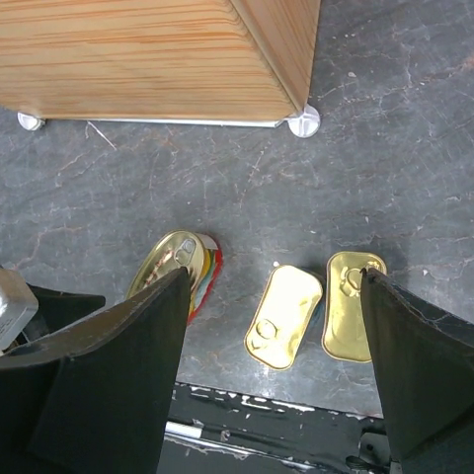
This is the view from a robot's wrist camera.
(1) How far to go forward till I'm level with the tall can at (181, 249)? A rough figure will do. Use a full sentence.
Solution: Only counting the approach direction, the tall can at (181, 249) is forward of the fingertip plane by 18 cm.
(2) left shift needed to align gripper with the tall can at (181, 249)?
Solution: Yes
